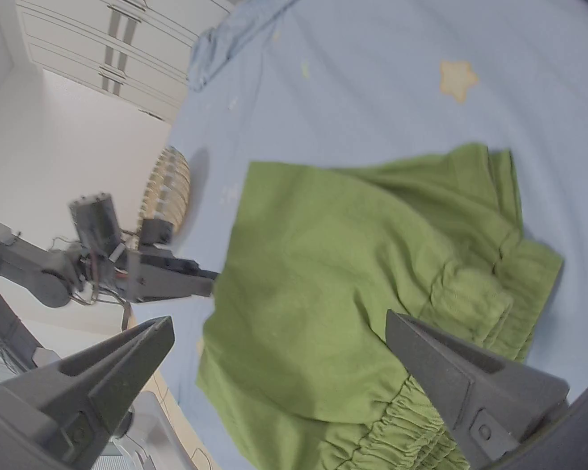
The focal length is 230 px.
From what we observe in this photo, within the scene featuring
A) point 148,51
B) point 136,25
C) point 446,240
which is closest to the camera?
point 446,240

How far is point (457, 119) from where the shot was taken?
0.455 feet

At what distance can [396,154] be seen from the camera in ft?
0.57

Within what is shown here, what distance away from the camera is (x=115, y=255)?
22.7cm

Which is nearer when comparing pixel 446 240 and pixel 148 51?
pixel 446 240

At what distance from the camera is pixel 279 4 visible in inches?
16.63

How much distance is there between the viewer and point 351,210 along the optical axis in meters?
0.18

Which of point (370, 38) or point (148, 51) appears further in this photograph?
point (148, 51)

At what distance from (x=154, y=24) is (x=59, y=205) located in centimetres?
283.7

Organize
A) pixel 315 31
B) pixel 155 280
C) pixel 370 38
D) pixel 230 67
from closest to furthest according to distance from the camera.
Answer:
pixel 155 280
pixel 370 38
pixel 315 31
pixel 230 67

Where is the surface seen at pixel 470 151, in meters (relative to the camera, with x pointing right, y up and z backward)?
(0.118, 0.051, -0.127)

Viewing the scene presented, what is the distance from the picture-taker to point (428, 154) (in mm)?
147

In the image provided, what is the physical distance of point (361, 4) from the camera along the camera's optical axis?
0.753 ft

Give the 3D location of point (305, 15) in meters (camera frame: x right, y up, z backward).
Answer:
(0.033, 0.424, -0.333)

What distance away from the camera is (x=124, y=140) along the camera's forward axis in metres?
2.57

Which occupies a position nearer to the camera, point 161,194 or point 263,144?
point 263,144

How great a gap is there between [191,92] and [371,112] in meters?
1.15

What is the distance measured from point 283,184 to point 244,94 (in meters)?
0.32

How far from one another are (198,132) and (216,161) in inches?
10.41

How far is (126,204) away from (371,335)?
11.976 ft

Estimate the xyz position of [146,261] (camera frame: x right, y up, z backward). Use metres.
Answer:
(-0.149, -0.030, -0.210)

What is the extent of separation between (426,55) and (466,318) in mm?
216

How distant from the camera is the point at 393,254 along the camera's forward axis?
0.488 feet
